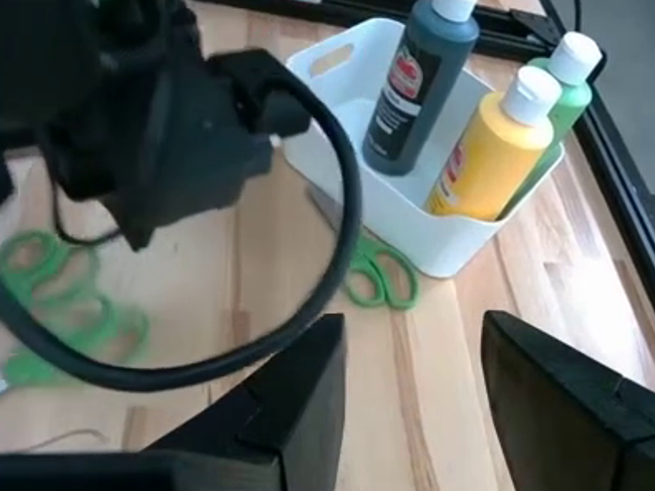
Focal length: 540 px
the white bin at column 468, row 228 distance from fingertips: 26 cm.
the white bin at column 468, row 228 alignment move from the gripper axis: Right by 5 cm / down by 6 cm.
